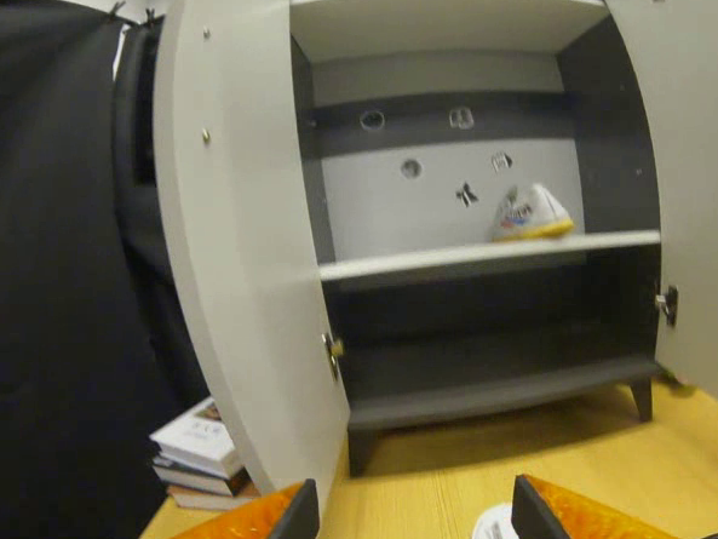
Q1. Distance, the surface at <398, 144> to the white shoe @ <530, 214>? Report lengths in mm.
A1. 334

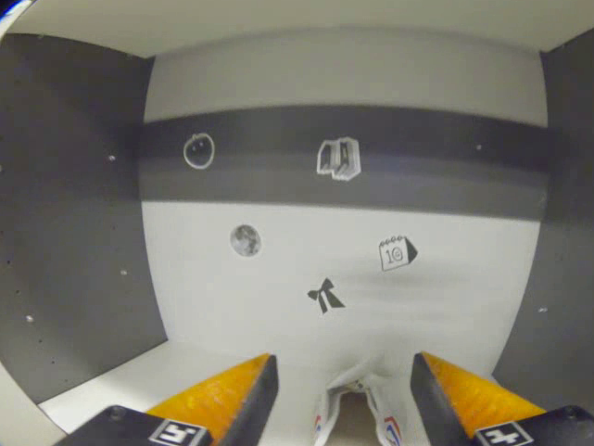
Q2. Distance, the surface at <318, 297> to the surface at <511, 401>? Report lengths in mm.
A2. 273

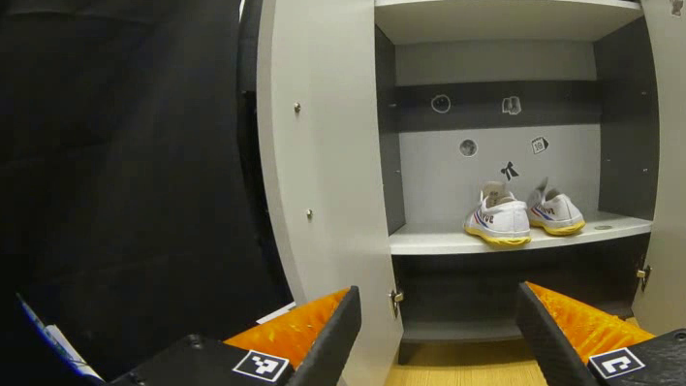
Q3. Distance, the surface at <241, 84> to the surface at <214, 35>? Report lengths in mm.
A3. 230

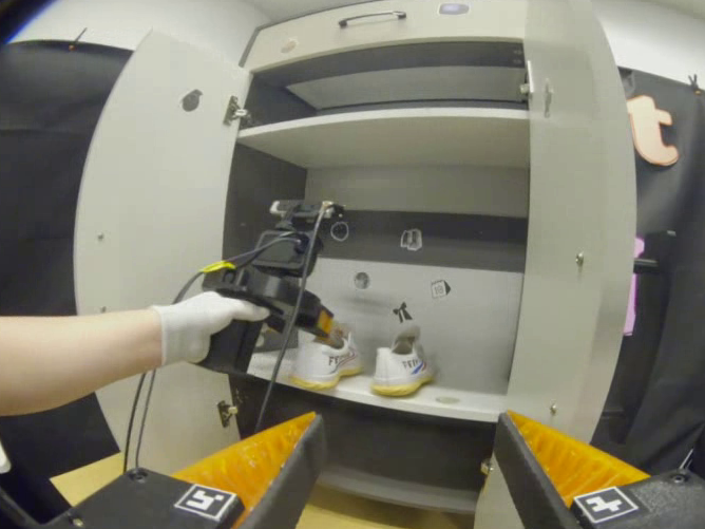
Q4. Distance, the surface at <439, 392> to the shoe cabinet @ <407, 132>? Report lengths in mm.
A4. 479

